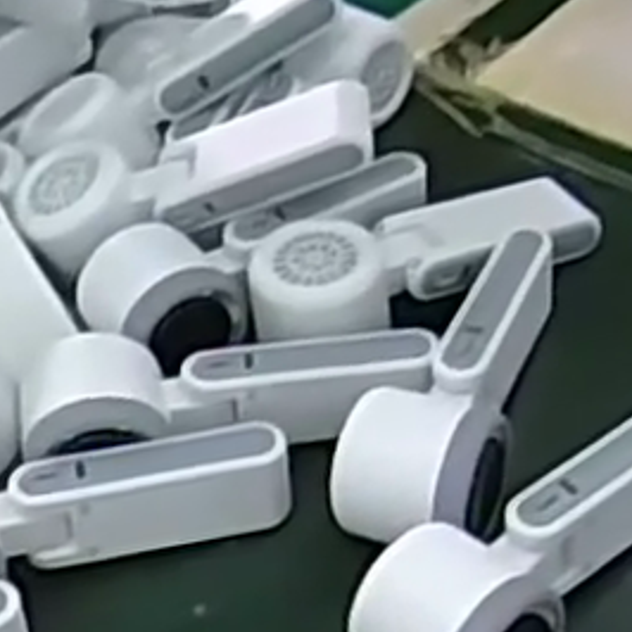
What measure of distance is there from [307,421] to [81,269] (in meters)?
0.133

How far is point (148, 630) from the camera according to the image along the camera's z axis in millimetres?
577

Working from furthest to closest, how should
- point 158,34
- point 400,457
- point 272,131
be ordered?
point 158,34 → point 272,131 → point 400,457

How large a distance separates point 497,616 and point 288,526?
0.399 feet

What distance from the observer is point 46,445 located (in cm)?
59.8

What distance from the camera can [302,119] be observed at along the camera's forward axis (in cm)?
66.9

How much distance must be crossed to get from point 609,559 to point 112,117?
1.063ft

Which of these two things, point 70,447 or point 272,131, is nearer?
point 70,447

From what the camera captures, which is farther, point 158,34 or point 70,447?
point 158,34

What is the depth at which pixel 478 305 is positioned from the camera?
630 millimetres

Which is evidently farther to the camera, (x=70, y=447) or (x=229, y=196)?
(x=229, y=196)

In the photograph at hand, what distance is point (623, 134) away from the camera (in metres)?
0.776

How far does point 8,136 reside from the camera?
0.747m

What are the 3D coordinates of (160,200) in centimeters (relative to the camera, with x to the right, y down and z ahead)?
(-6.8, -5.1, 68.5)

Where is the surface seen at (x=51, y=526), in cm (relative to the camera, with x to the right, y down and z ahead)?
(-9.9, 7.8, 58.6)

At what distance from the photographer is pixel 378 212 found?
0.697 m

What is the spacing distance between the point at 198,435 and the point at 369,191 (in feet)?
0.534

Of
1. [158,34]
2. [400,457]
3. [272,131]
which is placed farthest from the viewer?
[158,34]

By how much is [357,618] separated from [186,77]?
311mm

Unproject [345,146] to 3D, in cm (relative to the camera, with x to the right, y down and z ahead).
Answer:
(1.3, -7.2, 65.5)

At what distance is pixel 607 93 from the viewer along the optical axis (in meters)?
0.786

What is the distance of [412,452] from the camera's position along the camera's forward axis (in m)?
0.563

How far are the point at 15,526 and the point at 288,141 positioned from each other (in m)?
0.200
